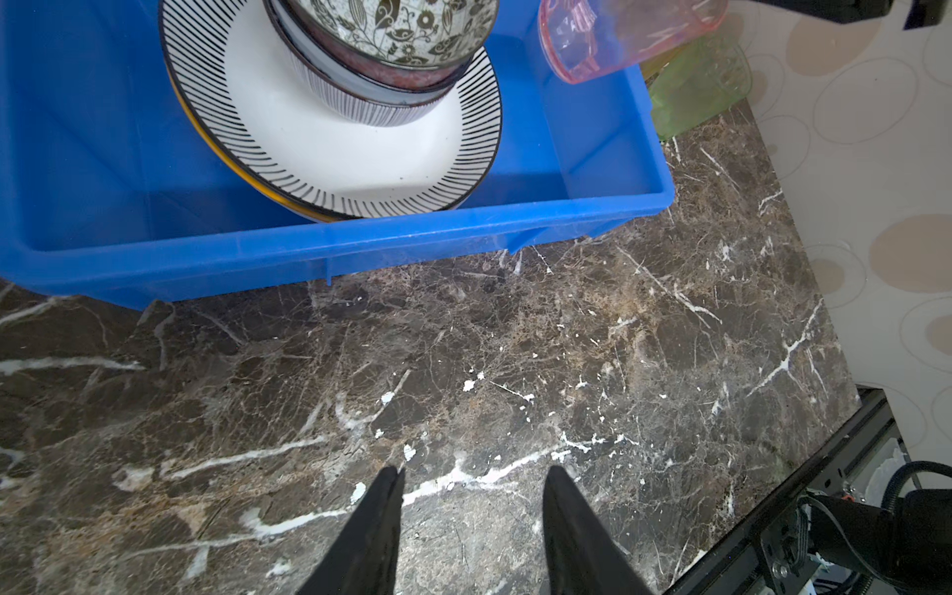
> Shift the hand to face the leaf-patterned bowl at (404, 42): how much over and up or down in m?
Left: 0.039 metres / up: 0.128 metres
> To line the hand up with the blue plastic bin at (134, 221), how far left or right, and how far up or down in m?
Left: 0.187 metres / up: 0.040 metres
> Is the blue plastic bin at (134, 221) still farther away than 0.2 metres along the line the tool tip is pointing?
Nope
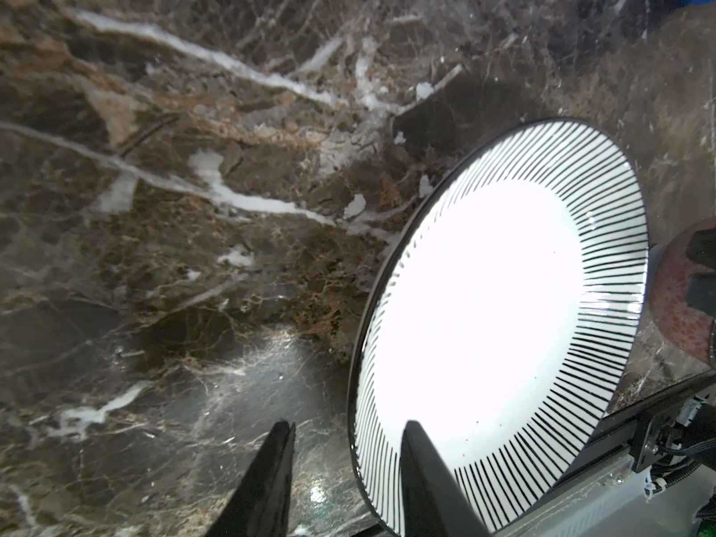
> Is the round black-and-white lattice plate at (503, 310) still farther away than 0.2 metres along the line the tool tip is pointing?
Nope
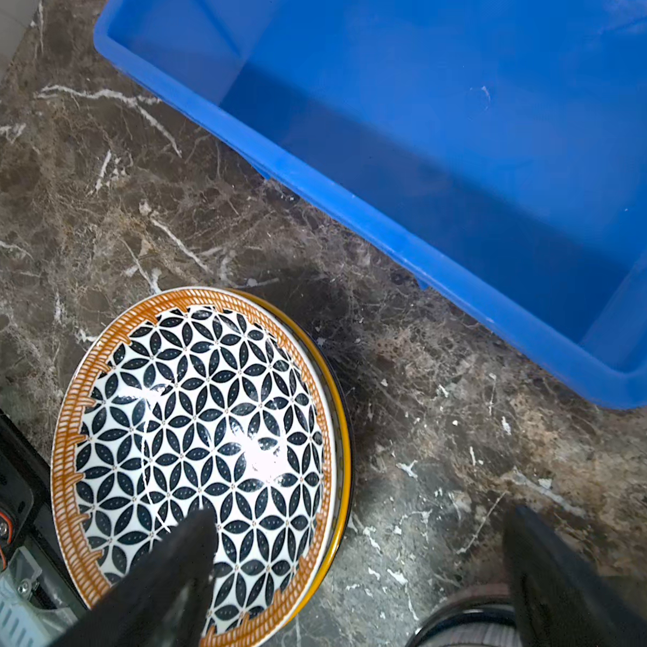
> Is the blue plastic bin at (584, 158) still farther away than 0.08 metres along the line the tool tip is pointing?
Yep
